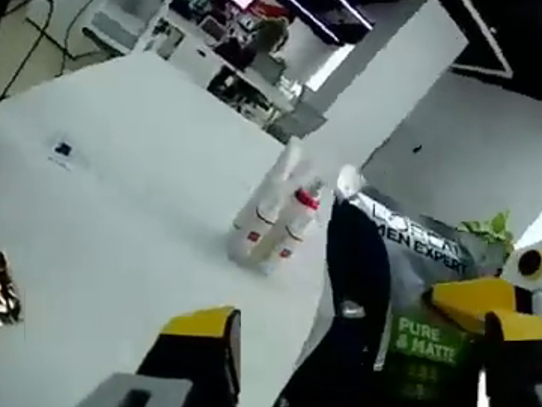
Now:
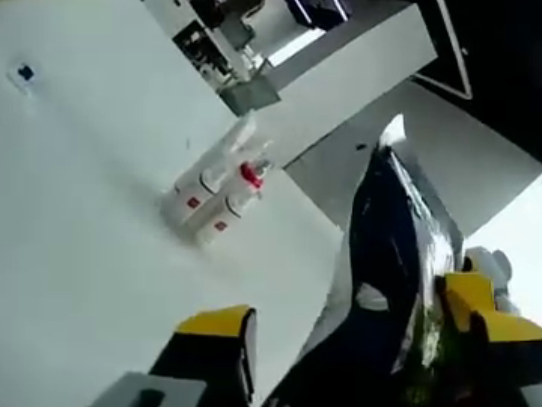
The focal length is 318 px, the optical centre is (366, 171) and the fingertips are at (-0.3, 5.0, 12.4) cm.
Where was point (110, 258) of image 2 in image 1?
[177, 301]
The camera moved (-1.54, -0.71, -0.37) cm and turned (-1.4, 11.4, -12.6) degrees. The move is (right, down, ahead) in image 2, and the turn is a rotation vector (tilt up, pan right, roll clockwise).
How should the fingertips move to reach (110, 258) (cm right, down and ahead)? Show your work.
Same point in image 1: (177, 301)
Lens distortion: too large to triangulate
Estimated depth: about 22.4 cm
Right of the camera: about -24.7 cm
Down from the camera: about 8.4 cm
From the fingertips = (right, down, depth) - fingertips = (-24.7, 8.4, 22.4) - (-0.3, 5.0, 12.4) = (-24.4, 3.4, 10.0) cm
Is that point where the fingertips would close? no
